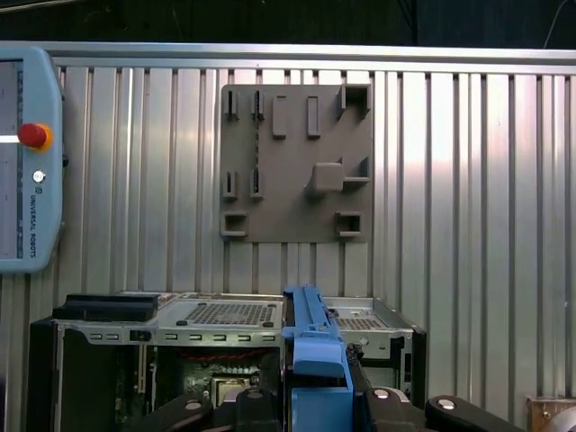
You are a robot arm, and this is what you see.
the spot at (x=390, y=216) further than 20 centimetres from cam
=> Yes
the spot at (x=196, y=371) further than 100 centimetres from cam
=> No
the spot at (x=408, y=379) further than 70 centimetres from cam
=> No
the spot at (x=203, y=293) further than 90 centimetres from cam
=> No
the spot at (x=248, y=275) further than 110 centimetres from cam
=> No
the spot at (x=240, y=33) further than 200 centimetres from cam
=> No
